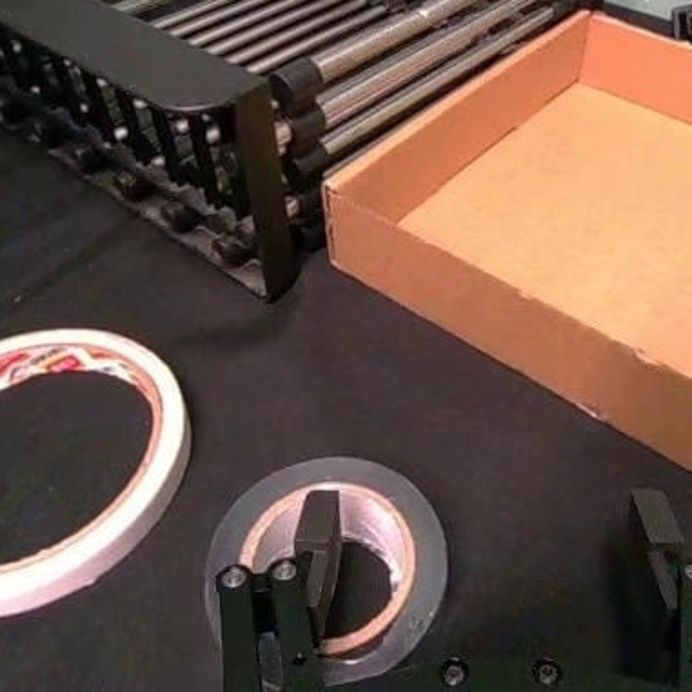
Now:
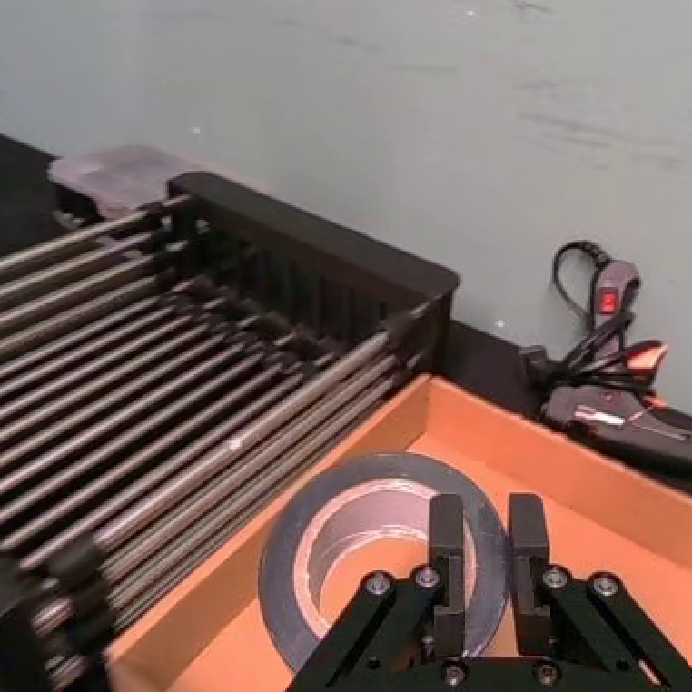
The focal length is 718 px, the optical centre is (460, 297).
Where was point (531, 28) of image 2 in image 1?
out of view
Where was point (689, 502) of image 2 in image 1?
out of view
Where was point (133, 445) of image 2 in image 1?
hidden
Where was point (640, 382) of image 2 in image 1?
out of view
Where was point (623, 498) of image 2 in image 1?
out of view
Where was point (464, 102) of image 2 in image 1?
out of view
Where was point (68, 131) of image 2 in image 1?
out of view
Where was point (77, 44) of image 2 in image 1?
out of view
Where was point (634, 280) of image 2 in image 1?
out of view
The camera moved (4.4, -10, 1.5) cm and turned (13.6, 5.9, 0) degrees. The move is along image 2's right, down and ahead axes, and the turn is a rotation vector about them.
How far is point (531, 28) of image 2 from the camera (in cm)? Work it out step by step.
Same point in image 1: out of view, so can't triangulate
Depth ≈ 40.1 cm
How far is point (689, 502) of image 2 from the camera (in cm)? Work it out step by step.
Same point in image 1: out of view, so can't triangulate
Depth ≈ 33.1 cm
